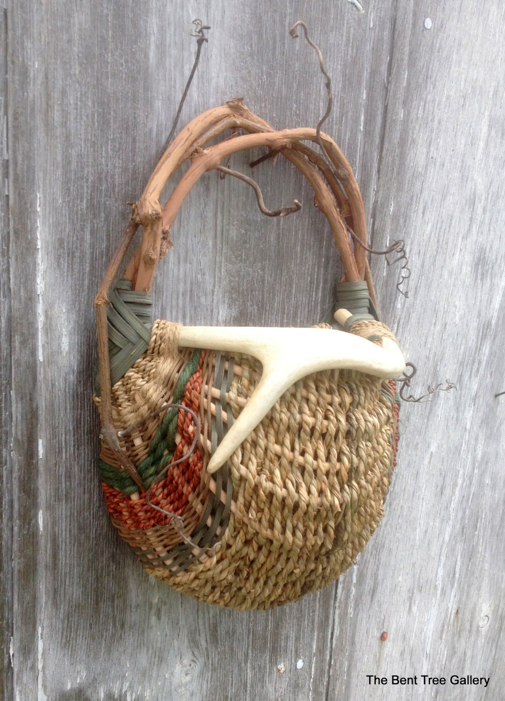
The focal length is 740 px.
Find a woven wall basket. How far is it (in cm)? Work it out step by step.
Position in the image: (245, 401)
Opposite edges: (238, 99), (249, 608)
Span in the image = sqrt((249 - 238)**2 + (608 - 99)**2) = 509 px
True span ~ 36.0 cm
Depth = focal length * true span / span in the image = 740 * 36.0 / 509 = 52.3 cm
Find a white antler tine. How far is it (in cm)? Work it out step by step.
Position in the image: (288, 366)
Opposite edges: (181, 345), (393, 343)
Span in the image = sqrt((393 - 181)**2 + (345 - 343)**2) = 212 px
True span ~ 14.4 cm
Depth = focal length * true span / span in the image = 740 * 14.4 / 212 = 50.3 cm
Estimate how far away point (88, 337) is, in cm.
55.4
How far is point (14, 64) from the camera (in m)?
0.49
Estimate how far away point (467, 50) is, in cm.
71.1
